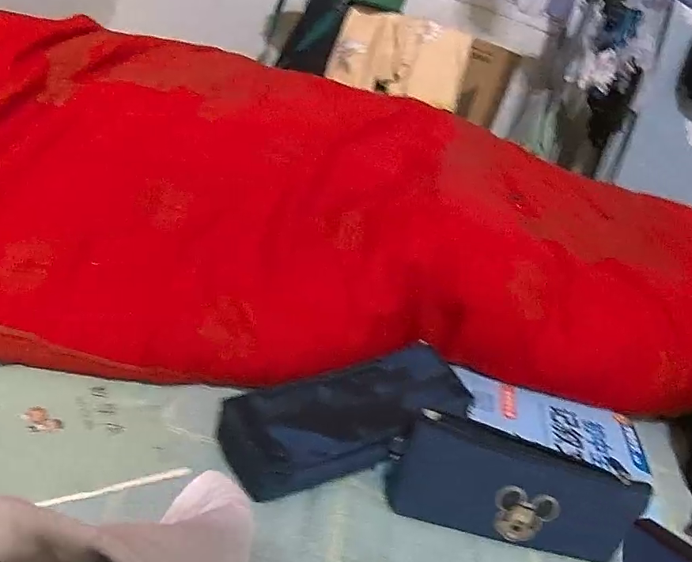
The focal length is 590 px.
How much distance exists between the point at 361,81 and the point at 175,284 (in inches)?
48.84

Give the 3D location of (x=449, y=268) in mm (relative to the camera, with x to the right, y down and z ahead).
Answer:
(91, -12, 521)

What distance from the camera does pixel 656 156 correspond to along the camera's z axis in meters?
1.498

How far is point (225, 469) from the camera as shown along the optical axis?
0.417 metres

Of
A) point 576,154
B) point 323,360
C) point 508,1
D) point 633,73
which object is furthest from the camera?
point 508,1

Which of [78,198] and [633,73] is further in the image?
[633,73]

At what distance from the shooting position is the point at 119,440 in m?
0.414

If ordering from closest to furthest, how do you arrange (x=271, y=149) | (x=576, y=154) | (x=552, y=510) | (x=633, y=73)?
(x=552, y=510), (x=271, y=149), (x=633, y=73), (x=576, y=154)

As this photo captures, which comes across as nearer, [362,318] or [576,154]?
[362,318]

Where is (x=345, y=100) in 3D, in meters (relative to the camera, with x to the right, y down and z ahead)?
(-0.006, -0.237, 0.751)

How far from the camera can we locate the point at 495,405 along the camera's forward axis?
527mm

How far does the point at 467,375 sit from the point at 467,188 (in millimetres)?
203

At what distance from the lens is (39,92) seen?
23.29 inches

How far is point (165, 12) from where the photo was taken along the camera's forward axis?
2.125 meters

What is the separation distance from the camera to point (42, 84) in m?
0.600

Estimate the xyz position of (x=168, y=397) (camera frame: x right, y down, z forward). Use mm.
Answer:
(-150, 93, 474)

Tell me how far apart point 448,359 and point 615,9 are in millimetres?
1411

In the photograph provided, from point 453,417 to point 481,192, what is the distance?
29.9 cm

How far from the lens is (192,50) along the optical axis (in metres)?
0.713

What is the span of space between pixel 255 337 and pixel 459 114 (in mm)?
1335

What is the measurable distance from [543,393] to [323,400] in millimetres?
240

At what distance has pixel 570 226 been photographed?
669 millimetres
